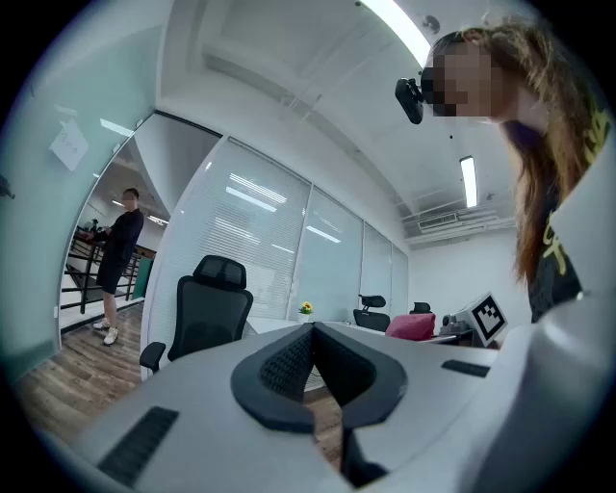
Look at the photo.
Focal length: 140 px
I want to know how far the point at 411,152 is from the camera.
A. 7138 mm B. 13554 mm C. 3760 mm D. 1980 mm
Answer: D
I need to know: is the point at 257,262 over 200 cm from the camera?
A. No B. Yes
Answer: A
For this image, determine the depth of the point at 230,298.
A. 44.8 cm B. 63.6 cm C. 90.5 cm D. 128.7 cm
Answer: C
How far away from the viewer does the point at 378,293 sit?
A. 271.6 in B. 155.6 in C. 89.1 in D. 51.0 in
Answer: C
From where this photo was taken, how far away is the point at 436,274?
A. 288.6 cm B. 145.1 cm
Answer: A
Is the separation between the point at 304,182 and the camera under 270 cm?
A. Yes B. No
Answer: A
